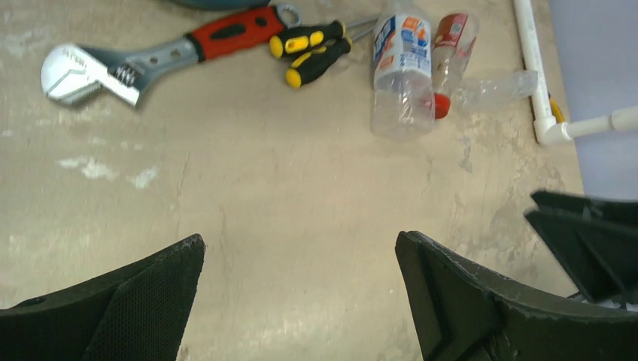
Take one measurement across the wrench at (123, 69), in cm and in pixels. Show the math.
Actual span ≈ 18.4 cm
Endpoints: (42, 85), (254, 46)
Span in pixels = √((254 − 42)² + (85 − 46)²) = 216 px
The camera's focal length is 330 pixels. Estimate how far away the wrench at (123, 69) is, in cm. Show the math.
Distance = focal length × actual span ÷ span in pixels = 330 × 18.4 ÷ 216 = 28.1 cm
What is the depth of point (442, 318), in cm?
10.2
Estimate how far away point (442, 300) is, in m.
0.101
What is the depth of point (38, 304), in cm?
7.0
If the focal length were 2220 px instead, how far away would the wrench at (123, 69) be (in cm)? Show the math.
Distance = focal length × actual span ÷ span in pixels = 2220 × 18.4 ÷ 216 = 189.1 cm
